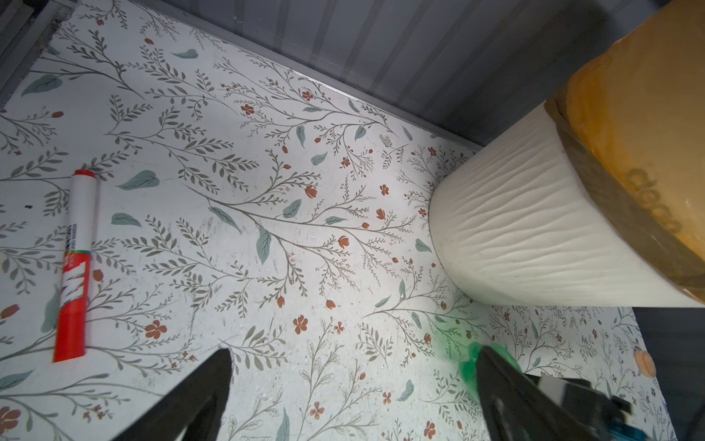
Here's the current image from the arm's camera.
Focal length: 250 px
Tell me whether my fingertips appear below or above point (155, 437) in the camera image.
above

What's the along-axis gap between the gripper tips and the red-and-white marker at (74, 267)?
3.9 inches

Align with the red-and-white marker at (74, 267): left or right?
left

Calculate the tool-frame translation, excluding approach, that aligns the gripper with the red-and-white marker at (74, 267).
8.6 inches to the left, then 1.2 inches down

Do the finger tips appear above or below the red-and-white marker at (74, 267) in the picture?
below

